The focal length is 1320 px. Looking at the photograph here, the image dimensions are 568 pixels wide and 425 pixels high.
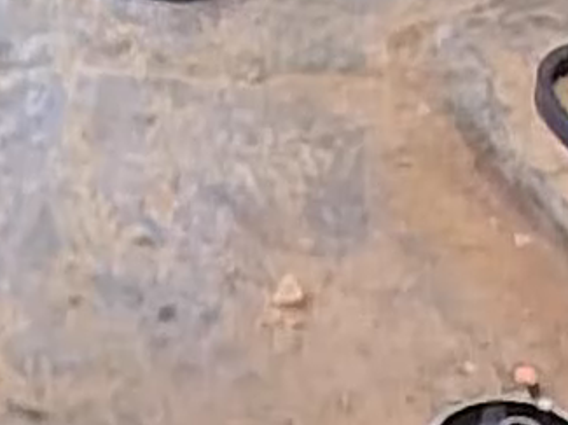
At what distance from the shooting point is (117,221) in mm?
849

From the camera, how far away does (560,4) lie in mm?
999

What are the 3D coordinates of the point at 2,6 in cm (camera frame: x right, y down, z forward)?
(-21.8, -16.1, 105.6)

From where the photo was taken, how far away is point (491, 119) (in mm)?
885

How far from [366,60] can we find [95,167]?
225 mm

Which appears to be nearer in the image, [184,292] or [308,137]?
[184,292]

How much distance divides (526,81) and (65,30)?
0.356 m

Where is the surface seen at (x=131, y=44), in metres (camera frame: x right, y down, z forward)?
(-0.114, -0.127, 1.016)

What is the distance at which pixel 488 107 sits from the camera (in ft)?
2.935

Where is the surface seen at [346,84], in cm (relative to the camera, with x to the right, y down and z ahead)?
(4.6, -9.4, 96.9)

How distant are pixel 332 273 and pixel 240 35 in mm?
272

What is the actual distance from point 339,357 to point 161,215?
167 millimetres

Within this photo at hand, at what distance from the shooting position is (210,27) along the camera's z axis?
1.037m

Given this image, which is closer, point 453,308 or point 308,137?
point 453,308

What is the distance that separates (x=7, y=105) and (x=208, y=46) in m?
0.160

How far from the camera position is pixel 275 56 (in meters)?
0.997

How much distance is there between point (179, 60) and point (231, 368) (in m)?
0.317

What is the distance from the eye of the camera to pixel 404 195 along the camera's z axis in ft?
2.876

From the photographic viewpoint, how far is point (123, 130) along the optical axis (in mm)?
932

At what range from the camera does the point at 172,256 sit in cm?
83.1
